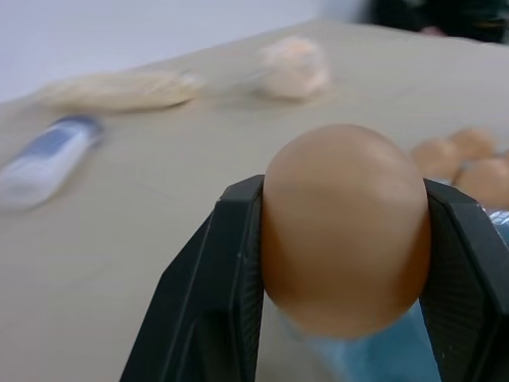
**Question:** Tell me if the egg at (345, 234) would slide into a 20 millimeters opening without touching the sides. Return a boolean.
**Answer:** false

